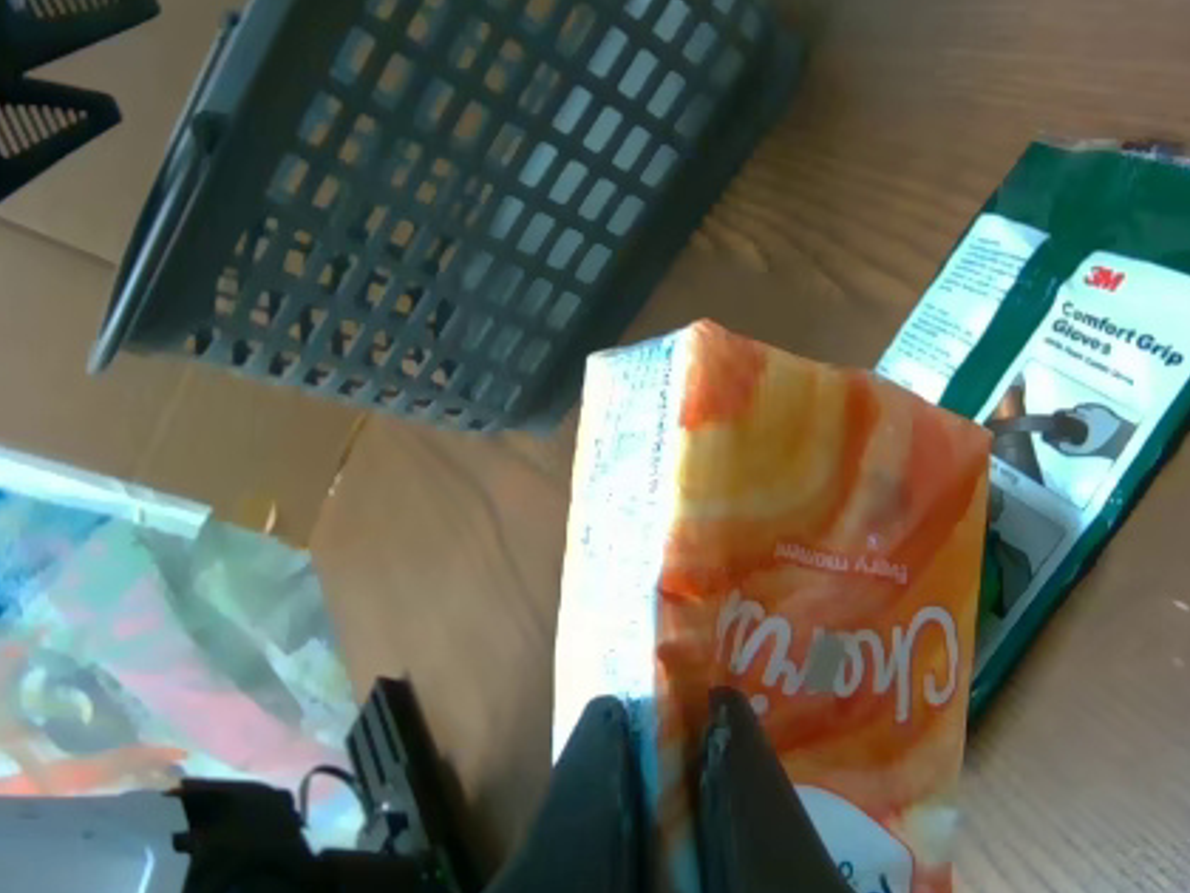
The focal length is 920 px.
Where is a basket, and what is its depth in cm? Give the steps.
Pixel: (488, 100)
Endpoints: (181, 117), (713, 202)
Size in the image = √((713 - 181)² + (202 - 117)²) = 539 px
True size ≈ 29.9 cm
Depth = focal length · true size / size in the image = 920 · 29.9 / 539 = 51.0 cm
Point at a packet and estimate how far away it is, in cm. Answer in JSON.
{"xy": [1131, 248], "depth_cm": 33.5}
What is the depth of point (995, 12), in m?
0.45
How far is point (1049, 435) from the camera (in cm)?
33.3
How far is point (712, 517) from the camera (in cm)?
9.9
